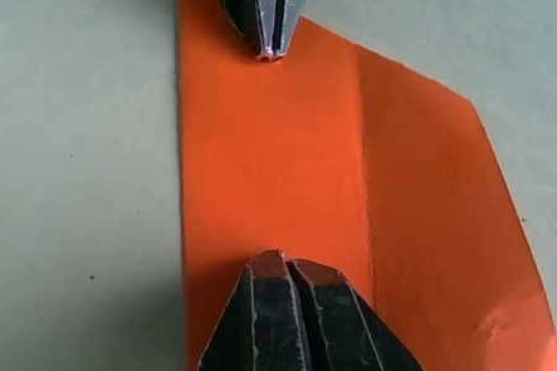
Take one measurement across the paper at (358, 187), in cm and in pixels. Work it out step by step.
Physical size ≈ 7.7 cm
Edge pixels: (182, 191), (504, 184)
Size in the image = √((504 - 182)² + (191 - 184)²) = 322 px
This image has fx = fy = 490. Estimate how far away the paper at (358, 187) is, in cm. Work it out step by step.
Distance = focal length × physical size / size in the image = 490 × 7.7 / 322 = 11.7 cm
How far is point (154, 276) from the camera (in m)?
0.104
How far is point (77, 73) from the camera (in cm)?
12.5
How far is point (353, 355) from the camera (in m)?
0.066
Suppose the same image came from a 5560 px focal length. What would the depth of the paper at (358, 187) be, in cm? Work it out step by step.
Distance = focal length × physical size / size in the image = 5560 × 7.7 / 322 = 133.0 cm
